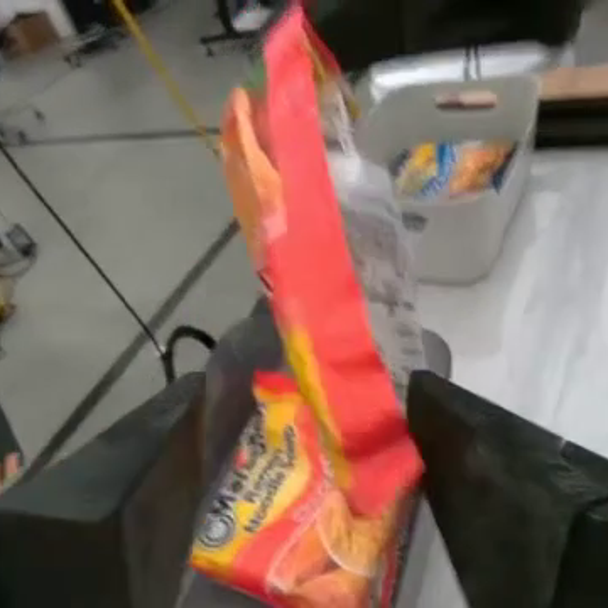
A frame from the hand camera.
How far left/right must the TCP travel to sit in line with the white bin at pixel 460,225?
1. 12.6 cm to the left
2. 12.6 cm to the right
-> 2. 12.6 cm to the right
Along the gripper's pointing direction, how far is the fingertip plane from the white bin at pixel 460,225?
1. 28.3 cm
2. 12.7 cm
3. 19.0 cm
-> 1. 28.3 cm
